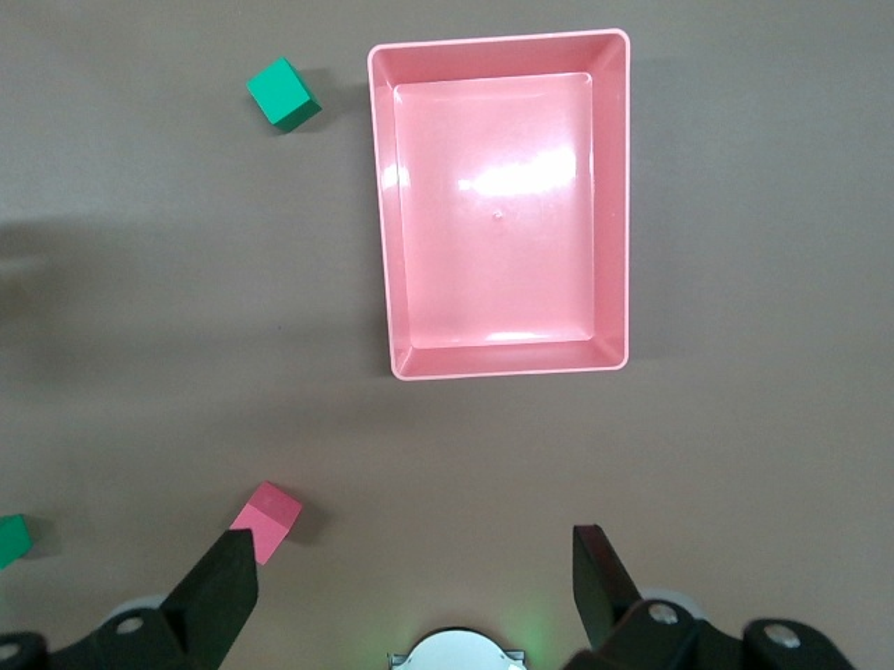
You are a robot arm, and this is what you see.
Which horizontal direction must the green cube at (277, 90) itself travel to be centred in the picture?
Right.
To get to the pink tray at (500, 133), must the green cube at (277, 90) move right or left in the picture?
Right.
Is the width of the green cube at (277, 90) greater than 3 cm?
Yep.
